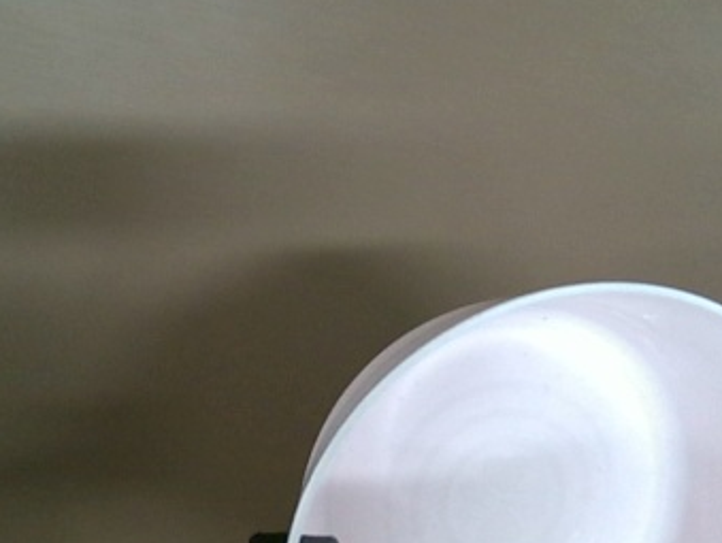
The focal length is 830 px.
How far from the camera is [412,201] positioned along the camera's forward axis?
0.901 ft

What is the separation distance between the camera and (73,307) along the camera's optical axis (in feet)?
0.810

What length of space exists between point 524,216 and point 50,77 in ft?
0.528

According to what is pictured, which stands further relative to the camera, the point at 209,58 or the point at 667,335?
the point at 209,58

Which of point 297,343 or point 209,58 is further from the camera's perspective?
point 297,343

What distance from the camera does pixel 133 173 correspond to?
243 mm

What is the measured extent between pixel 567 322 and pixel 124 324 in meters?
0.137

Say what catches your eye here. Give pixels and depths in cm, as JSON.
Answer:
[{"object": "pink bowl", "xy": [593, 497], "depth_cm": 19.9}]

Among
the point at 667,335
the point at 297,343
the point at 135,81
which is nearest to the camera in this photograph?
the point at 667,335

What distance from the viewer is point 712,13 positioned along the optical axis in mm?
295

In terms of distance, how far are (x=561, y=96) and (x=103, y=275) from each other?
0.533ft

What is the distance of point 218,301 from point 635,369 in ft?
0.427

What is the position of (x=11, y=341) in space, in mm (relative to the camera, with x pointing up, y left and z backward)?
(-21, 104, -244)

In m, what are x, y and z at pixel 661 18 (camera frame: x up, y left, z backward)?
(0.088, -0.105, -0.289)

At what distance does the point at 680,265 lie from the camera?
0.318m

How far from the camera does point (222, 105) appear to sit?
247mm

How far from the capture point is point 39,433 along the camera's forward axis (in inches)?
9.98

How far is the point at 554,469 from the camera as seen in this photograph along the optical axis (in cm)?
19.7
